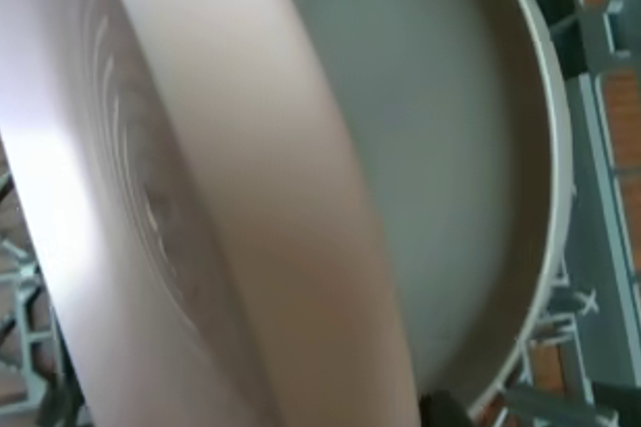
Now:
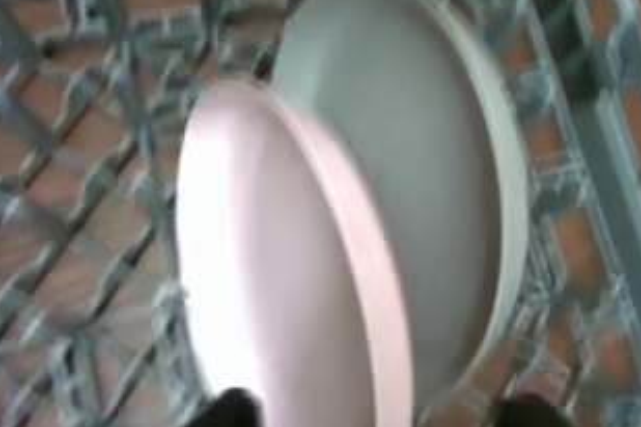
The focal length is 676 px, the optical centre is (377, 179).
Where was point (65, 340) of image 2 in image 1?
out of view
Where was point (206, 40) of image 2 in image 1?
out of view
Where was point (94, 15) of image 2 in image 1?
out of view
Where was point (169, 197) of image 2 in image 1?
hidden
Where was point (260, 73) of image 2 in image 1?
out of view
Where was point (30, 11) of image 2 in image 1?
out of view
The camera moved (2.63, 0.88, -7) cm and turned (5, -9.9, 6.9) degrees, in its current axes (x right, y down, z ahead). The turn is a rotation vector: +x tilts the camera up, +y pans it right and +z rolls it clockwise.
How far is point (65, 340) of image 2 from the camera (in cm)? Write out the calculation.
Same point in image 1: out of view, so can't triangulate
Estimated depth ≈ 35.0 cm
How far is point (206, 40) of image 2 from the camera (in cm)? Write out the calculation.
Same point in image 1: out of view, so can't triangulate
Estimated depth ≈ 39.6 cm
